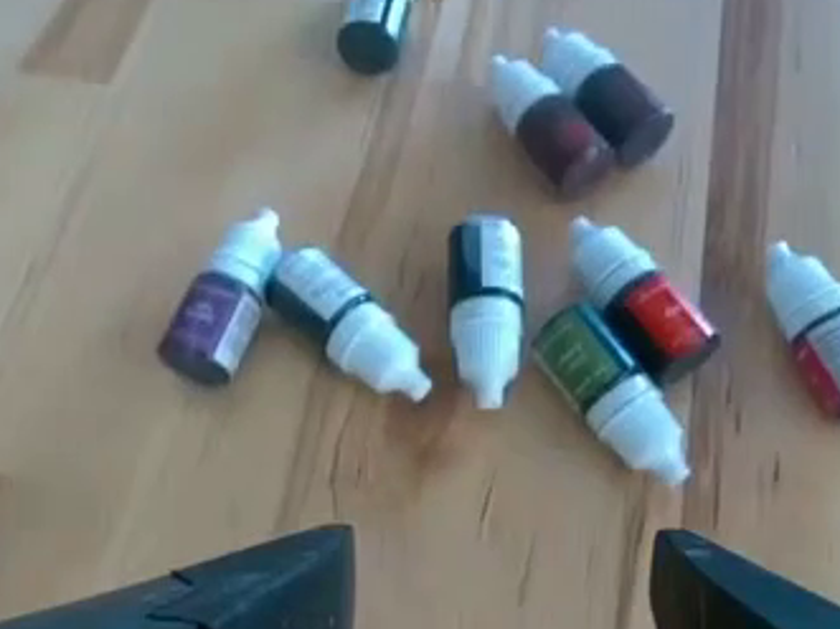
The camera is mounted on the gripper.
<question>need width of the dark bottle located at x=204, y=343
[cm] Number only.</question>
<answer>1.7</answer>
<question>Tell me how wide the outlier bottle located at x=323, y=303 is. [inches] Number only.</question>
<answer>0.7</answer>
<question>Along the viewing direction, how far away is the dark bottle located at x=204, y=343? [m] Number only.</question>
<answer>0.196</answer>
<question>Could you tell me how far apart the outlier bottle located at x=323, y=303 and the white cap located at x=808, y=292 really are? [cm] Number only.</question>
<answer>11.9</answer>
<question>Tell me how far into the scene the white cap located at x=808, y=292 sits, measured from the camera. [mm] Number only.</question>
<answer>201</answer>
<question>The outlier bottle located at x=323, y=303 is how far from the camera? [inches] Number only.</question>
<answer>7.8</answer>
